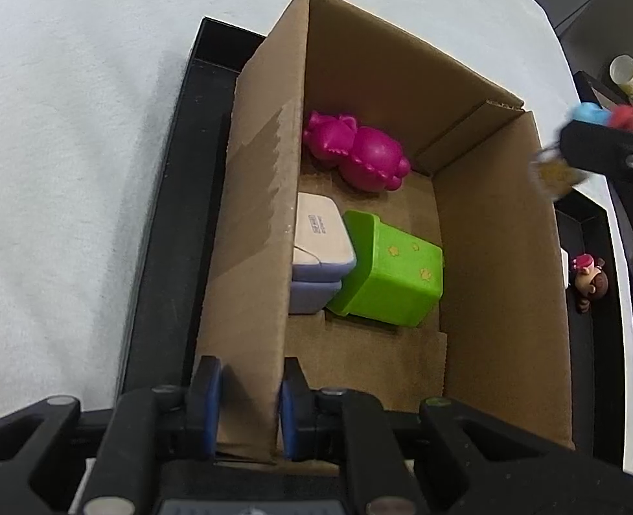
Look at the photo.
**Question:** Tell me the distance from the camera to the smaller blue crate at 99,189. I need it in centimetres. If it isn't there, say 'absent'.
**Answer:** absent

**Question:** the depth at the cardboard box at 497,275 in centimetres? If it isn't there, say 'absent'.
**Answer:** 25.5cm or so.

